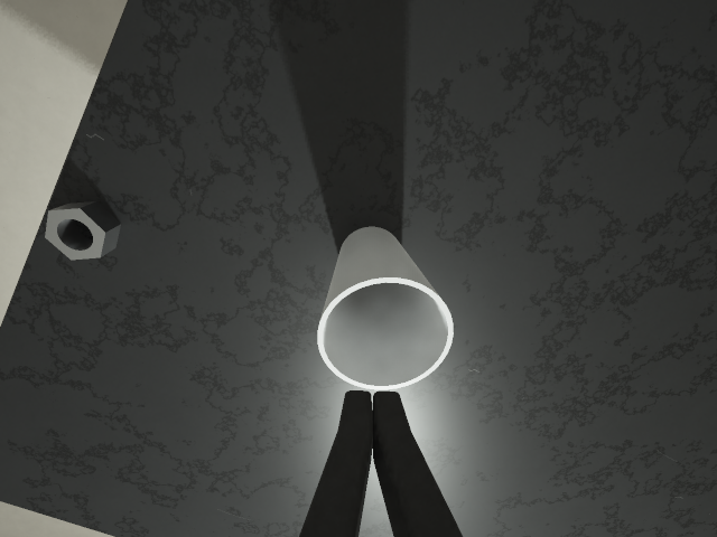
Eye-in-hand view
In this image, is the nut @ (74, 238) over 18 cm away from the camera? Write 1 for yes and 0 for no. 1
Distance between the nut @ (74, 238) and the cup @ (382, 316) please 24.3 cm
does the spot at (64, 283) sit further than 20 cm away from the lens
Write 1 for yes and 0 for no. 1
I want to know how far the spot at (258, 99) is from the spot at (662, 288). 38.1 cm
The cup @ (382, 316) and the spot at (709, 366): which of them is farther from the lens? the spot at (709, 366)
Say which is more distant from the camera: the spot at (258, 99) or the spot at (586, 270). the spot at (586, 270)
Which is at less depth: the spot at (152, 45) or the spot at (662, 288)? the spot at (152, 45)
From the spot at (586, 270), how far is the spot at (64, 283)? 44.9 cm
